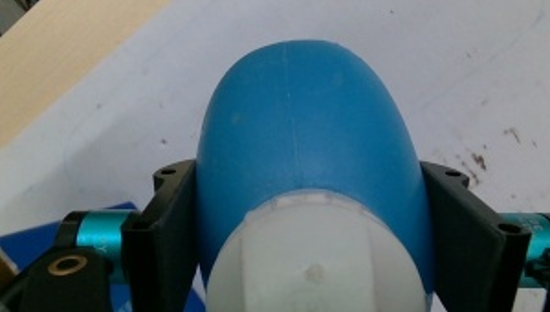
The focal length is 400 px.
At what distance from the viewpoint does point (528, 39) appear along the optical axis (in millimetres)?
319

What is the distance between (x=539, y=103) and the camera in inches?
12.56

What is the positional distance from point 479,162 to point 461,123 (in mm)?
35

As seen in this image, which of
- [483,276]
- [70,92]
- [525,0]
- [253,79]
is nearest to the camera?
[483,276]

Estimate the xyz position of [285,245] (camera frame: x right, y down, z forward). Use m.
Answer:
(0.002, 0.014, 0.061)

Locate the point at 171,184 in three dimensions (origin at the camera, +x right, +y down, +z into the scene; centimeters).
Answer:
(-2.4, 0.7, 9.3)

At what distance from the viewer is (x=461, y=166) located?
32.7 cm

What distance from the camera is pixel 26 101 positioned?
0.39m

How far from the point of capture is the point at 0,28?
1.11 meters

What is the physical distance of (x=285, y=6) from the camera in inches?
13.42

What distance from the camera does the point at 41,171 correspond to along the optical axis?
1.226 ft

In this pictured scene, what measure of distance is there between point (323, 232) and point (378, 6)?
0.31 metres

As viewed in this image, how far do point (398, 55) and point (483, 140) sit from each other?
97 mm

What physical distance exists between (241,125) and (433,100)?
0.28m

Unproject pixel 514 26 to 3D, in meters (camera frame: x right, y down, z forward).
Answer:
(0.188, -0.101, 0.320)

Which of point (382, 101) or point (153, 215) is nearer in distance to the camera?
point (153, 215)

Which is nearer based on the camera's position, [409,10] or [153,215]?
[153,215]

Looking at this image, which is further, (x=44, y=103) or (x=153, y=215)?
(x=44, y=103)

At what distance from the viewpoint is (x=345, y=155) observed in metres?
0.09

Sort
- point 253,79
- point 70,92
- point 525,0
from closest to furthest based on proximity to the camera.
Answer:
point 253,79 < point 525,0 < point 70,92

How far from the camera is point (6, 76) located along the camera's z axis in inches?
15.53

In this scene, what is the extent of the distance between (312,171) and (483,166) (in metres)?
0.29

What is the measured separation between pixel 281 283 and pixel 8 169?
1.355 feet
